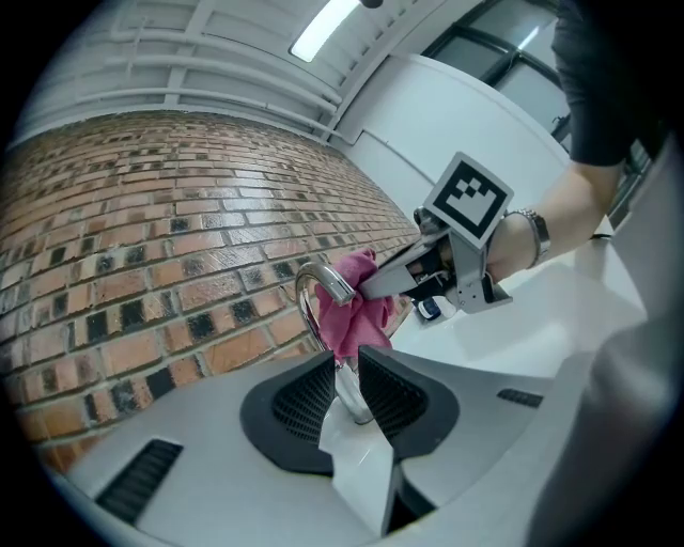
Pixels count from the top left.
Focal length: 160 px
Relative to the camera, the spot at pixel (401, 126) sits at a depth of 1.185 m.
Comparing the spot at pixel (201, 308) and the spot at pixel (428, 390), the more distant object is the spot at pixel (201, 308).
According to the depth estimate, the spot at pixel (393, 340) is 0.427 m from the camera.
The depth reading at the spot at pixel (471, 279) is 0.128 m.
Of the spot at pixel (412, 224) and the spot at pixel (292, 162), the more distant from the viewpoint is the spot at pixel (412, 224).
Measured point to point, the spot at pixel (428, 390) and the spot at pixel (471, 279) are 0.122 m apart.
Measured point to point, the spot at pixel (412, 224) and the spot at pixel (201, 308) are 1.522 m apart.
